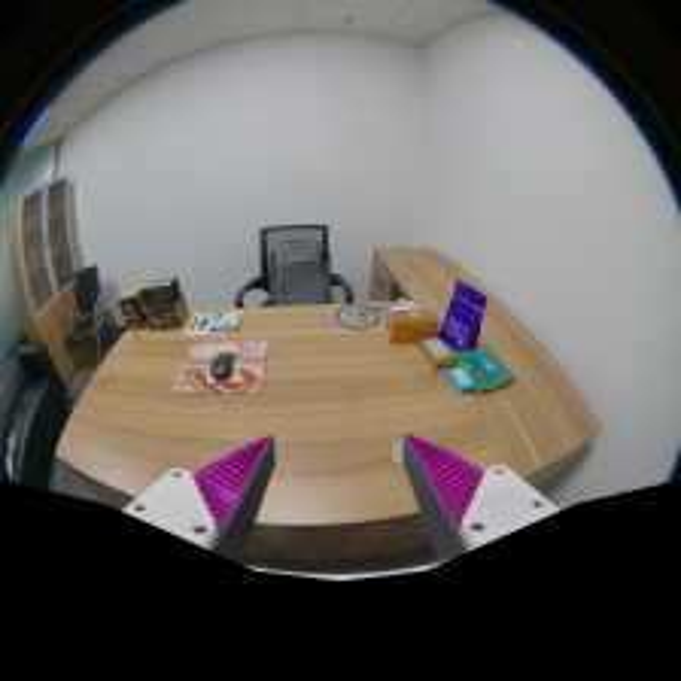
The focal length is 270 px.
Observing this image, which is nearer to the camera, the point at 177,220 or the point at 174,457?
the point at 174,457

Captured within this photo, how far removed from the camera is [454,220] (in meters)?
1.420

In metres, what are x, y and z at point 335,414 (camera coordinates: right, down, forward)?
(-0.011, 0.165, 0.567)

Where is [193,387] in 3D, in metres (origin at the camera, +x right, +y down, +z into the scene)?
(-0.380, 0.124, 0.601)

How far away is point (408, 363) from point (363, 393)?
17.4 centimetres

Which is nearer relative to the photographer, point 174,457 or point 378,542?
point 174,457

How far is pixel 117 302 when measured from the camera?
191.1cm

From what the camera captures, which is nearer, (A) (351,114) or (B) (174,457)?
(B) (174,457)

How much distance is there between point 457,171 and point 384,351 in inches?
50.95

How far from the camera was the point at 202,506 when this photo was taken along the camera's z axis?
7.3 cm

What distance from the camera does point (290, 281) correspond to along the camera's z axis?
142.5 centimetres

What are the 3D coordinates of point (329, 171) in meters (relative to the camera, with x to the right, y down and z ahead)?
(-0.079, -1.191, 1.624)

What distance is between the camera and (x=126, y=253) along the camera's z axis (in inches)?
65.68

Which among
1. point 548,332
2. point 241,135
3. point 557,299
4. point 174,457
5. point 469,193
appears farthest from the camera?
point 241,135

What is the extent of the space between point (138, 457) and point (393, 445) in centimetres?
56.5

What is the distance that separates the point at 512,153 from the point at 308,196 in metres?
1.399

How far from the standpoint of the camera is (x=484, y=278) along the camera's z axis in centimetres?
120.6

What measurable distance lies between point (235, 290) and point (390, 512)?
2050mm

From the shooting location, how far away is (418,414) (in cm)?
56.7

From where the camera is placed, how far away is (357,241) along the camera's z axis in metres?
1.955

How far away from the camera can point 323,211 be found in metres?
1.796

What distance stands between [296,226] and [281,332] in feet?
3.170

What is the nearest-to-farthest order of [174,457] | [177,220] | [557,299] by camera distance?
[174,457] → [557,299] → [177,220]
